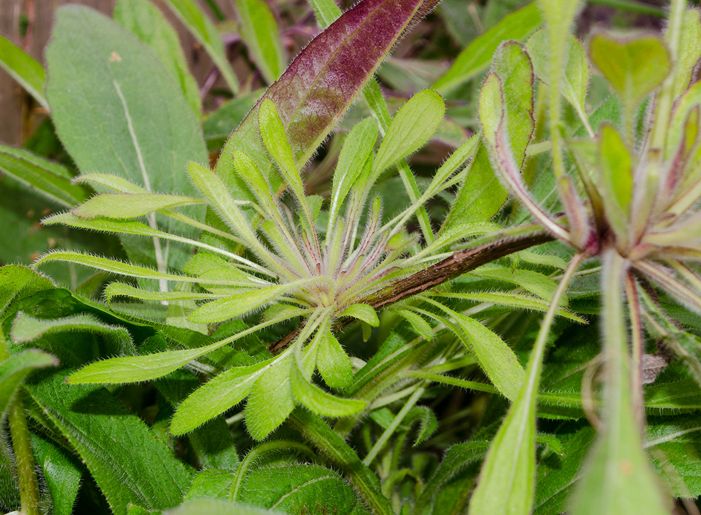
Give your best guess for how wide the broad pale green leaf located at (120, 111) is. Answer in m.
0.033 metres
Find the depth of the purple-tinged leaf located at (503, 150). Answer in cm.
12.5 centimetres
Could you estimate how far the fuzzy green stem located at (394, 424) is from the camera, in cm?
16.1 centimetres
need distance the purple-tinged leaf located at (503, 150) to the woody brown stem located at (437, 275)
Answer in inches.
1.0 inches
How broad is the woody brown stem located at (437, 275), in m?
0.004 metres
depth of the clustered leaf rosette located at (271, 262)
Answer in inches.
5.6 inches
